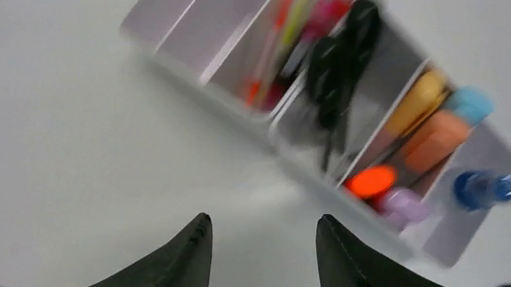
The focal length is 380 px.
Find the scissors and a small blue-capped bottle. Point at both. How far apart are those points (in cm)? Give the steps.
Scissors: pixel (341, 56), depth ≈ 20.2 cm
Small blue-capped bottle: pixel (480, 189), depth ≈ 20.0 cm
Offset in the image plane ≈ 10.1 cm
Depth offset = 20.2 − 20.0 = 0.2 cm
Straight-line distance = √(offset in the image plane² + depth offset²) = √(10.1² + 0.2²) = 10.1 cm
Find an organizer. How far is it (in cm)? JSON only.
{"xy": [200, 18], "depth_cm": 26.4}
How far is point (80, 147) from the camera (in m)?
0.341
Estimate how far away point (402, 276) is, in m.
0.083
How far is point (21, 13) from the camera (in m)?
0.358
